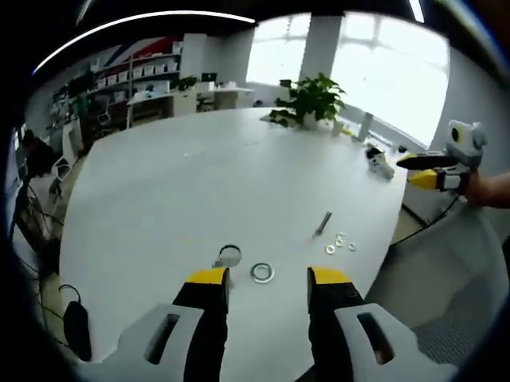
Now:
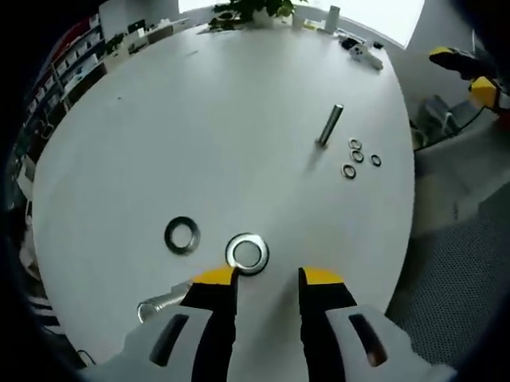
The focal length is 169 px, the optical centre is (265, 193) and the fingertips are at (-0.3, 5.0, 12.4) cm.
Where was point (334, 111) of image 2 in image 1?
[326, 214]
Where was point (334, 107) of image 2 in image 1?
[327, 212]
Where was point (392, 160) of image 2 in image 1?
[366, 249]
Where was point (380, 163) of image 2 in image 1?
[354, 249]
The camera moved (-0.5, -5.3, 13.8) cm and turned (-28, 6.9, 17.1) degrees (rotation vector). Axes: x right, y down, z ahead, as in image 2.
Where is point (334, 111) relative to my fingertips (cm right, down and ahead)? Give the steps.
Match in image 1: (326, 214)
Lens distortion: too large to triangulate
Estimated depth ~ 14.3 cm
Right of the camera ~ 6.8 cm
Down from the camera ~ -8.2 cm
From the fingertips = (right, down, depth) - fingertips = (6.8, -8.2, 14.3) - (-0.3, 5.0, 12.4) = (7.1, -13.2, 1.9) cm
Between the fingers? no
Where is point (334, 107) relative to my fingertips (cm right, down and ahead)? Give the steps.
Match in image 1: (327, 212)
Lens distortion: too large to triangulate
Estimated depth ~ 14.1 cm
Right of the camera ~ 6.7 cm
Down from the camera ~ -8.5 cm
From the fingertips = (right, down, depth) - fingertips = (6.7, -8.5, 14.1) - (-0.3, 5.0, 12.4) = (7.0, -13.5, 1.7) cm
Between the fingers? no
